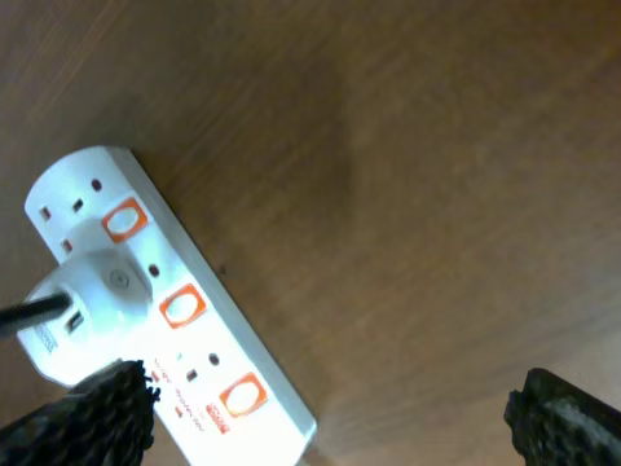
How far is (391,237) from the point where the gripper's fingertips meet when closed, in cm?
11.4

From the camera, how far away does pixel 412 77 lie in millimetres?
187

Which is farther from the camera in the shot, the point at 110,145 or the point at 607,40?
the point at 110,145

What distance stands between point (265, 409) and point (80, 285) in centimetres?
10.4

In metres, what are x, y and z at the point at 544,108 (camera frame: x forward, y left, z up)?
(0.169, -0.098, 0.052)

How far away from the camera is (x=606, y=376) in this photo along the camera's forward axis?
172mm

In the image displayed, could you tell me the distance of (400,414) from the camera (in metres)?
0.209

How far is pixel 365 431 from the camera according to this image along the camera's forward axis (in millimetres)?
217

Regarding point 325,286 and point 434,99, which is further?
point 325,286

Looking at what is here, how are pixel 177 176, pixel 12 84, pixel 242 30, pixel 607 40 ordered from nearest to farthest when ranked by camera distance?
pixel 607 40 → pixel 242 30 → pixel 177 176 → pixel 12 84

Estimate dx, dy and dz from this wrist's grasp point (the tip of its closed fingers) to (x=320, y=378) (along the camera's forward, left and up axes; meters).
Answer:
(0.128, 0.001, -0.043)

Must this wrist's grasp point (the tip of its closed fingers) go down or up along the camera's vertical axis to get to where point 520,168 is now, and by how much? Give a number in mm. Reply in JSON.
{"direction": "up", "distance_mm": 62}

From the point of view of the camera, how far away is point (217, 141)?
0.746 feet

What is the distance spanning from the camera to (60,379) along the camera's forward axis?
8.51 inches

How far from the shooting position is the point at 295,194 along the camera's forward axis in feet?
0.705

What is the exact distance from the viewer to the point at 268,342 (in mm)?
231

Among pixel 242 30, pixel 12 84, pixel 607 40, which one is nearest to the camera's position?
pixel 607 40

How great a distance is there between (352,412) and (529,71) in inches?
7.19

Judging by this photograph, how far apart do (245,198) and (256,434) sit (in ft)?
0.394

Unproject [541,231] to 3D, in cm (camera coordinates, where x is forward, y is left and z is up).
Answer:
(17.5, -10.0, 0.1)

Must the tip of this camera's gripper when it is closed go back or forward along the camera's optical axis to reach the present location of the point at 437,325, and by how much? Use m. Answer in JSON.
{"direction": "forward", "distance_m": 0.102}

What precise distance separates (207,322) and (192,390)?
3.8 cm

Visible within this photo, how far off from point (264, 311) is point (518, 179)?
0.467 ft

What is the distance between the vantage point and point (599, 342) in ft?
0.563

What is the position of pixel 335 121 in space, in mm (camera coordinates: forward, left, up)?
(203, -12, 54)

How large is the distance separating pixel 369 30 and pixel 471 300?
133 millimetres

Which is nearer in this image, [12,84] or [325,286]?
[325,286]
